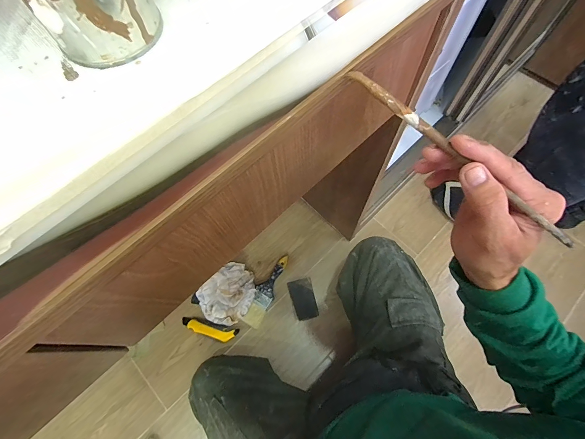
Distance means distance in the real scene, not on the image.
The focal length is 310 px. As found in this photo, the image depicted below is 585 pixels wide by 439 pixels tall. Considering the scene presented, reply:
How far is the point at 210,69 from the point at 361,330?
2.016ft

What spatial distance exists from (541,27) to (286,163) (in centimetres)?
131.8

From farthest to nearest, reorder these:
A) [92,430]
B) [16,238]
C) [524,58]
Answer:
[524,58] → [92,430] → [16,238]

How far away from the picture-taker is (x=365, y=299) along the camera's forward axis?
68.6cm

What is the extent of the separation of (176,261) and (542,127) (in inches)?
30.57

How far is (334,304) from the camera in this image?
3.013 feet

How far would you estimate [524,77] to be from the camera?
1241 millimetres

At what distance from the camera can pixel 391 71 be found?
1.070 ft

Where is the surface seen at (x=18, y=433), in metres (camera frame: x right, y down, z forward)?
(-0.253, 0.197, 0.282)

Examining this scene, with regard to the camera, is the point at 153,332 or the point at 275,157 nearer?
the point at 275,157

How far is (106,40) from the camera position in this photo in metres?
0.142

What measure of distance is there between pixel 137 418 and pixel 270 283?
0.503m

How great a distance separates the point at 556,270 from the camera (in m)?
0.934

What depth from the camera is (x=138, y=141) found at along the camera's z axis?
0.141m

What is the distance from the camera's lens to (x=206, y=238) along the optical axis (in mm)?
280

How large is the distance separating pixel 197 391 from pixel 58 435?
40.6 cm

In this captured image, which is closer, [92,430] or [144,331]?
[144,331]

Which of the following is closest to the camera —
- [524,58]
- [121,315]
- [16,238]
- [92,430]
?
[16,238]

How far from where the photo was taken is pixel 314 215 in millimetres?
1015

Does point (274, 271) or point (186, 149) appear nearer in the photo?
point (186, 149)

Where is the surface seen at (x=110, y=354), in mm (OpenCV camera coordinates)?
(-182, 135, 305)

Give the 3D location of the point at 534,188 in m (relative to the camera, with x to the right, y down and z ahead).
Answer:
(0.175, -0.022, 0.221)

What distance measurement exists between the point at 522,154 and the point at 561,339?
0.556m
